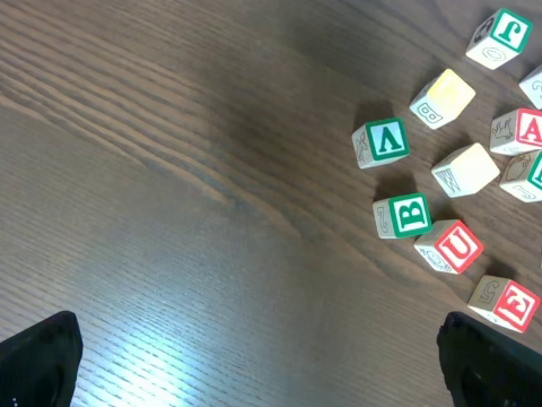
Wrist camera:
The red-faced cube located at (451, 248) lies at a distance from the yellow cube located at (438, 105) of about 11.0 centimeters.
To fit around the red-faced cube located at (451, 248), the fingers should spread 4.0 centimeters.
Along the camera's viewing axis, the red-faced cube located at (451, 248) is 27.3 centimeters out.
